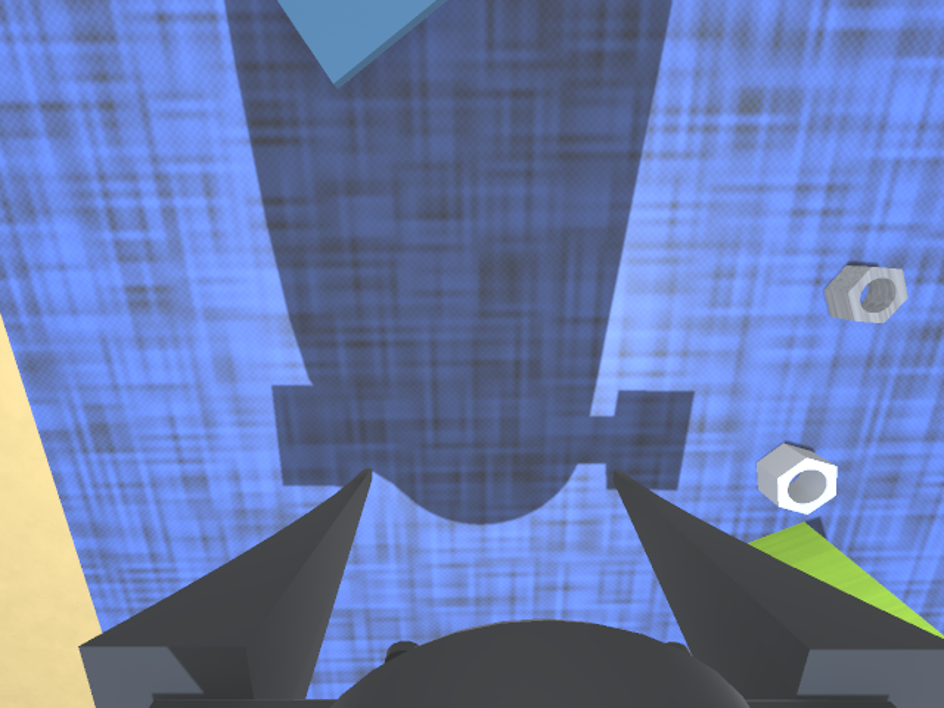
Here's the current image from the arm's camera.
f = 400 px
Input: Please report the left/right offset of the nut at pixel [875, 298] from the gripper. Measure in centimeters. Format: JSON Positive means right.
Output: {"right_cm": 11.8}
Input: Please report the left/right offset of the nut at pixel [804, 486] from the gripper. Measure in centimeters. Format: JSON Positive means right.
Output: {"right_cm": 11.0}
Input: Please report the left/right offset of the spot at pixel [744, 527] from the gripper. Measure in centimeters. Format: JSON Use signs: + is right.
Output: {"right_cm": 9.4}
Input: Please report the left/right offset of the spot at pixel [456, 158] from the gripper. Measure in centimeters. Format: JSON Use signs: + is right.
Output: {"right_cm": -1.2}
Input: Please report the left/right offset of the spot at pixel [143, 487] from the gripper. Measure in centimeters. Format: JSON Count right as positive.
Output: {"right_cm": -12.4}
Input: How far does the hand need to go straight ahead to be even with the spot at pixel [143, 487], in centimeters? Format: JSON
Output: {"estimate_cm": 0.8}
